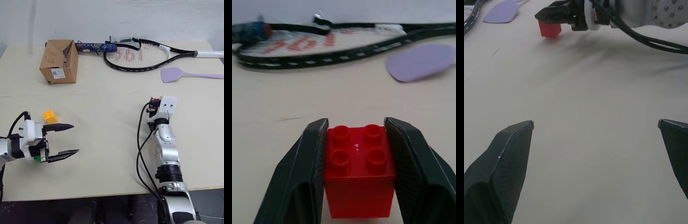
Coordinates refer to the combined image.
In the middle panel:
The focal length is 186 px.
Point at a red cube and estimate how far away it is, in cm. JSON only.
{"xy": [359, 172], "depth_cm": 7.5}
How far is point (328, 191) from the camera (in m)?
0.080
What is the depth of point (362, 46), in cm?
32.8
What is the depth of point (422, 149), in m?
0.064
